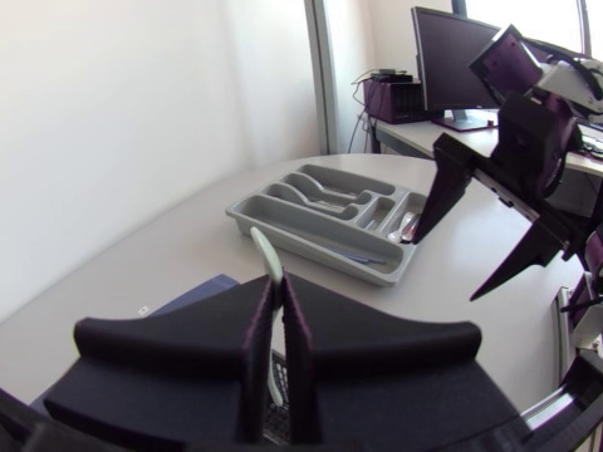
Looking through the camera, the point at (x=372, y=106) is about 129.3 centimetres away.
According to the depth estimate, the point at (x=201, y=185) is 81.1 centimetres from the camera.
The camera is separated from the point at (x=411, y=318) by 36.8 centimetres.
